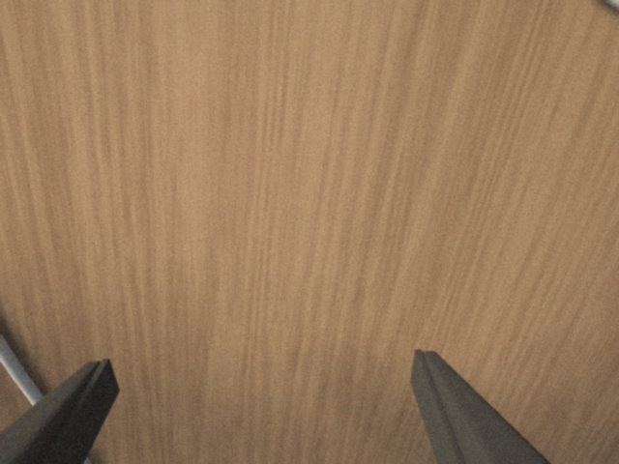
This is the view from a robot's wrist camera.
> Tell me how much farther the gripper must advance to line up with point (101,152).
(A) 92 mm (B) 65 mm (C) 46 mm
(C)
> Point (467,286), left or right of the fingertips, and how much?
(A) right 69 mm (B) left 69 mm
(A)
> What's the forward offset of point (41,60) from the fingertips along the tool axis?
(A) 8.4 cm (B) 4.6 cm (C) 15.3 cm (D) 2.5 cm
(B)
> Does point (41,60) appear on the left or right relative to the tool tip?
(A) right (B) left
(B)
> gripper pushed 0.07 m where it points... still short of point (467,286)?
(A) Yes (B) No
(B)
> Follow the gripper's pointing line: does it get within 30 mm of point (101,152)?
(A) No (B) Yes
(A)
